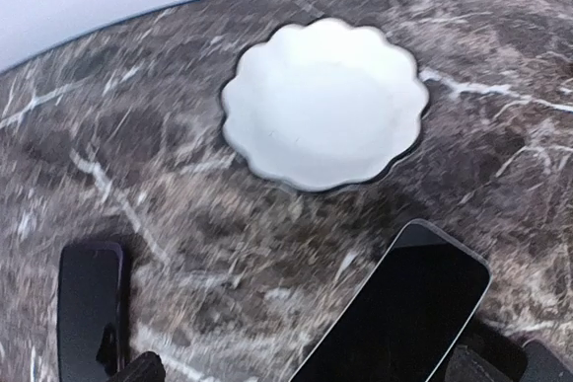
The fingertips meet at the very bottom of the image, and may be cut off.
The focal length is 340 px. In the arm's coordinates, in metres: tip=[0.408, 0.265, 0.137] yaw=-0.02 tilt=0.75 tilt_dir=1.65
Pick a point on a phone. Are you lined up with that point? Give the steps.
Phone: at (373, 361)
Spot straight below the gripper: (325, 339)
Error right in the image: about 0.030 m
Error up in the image: about -0.014 m
Image right, in the arm's axes = (cos(yaw), sin(yaw)) = (cos(-0.02), sin(-0.02)) = (1.000, -0.020)
Image up, in the arm's axes = (-sin(yaw), cos(yaw)) = (0.020, 1.000)
Move = error right * image right + error up * image up = 0.030 * (1.000, -0.020) + (-0.014) * (0.020, 1.000) = (0.030, -0.015) m
Goal = tip + move = (0.408, 0.265) + (0.030, -0.015) = (0.438, 0.250) m
Length of the move = sqrt(0.030^2 + (-0.015)^2) = 0.034 m
Lined up (within 0.02 m)? 0.034 >= 0.02, so no
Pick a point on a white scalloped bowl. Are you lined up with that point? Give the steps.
White scalloped bowl: at (325, 100)
Spot straight below the gripper: (325, 339)
Error right in the image: about 0.004 m
Error up in the image: about 0.170 m
Image right, in the arm's axes = (cos(yaw), sin(yaw)) = (cos(-0.02), sin(-0.02)) = (1.000, -0.020)
Image up, in the arm's axes = (-sin(yaw), cos(yaw)) = (0.020, 1.000)
Move = error right * image right + error up * image up = 0.004 * (1.000, -0.020) + 0.170 * (0.020, 1.000) = (0.007, 0.170) m
Goal = tip + move = (0.408, 0.265) + (0.007, 0.170) = (0.415, 0.435) m
Length of the move = sqrt(0.007^2 + 0.170^2) = 0.170 m
Lined up (within 0.02 m)? 0.170 >= 0.02, so no
